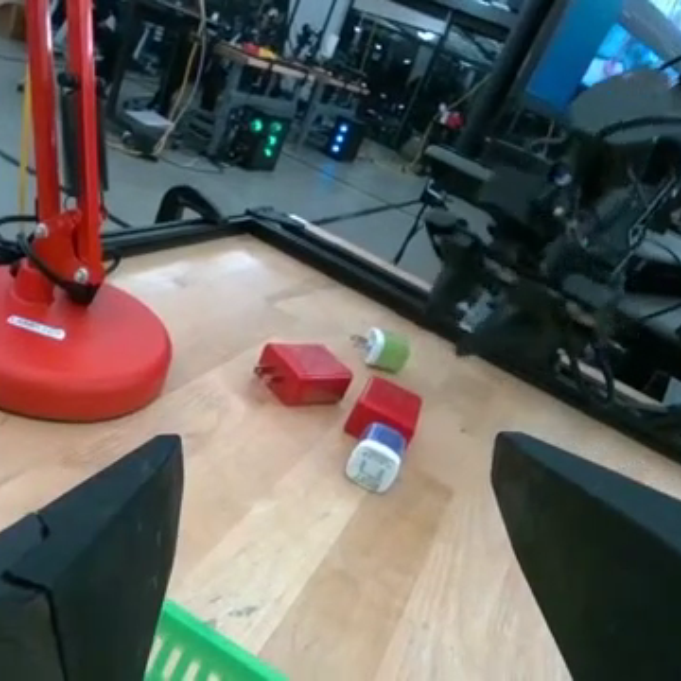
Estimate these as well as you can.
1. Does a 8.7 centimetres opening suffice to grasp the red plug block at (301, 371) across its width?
Yes
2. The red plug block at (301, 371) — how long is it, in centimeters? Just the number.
6.9
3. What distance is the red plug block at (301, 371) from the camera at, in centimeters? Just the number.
43.2
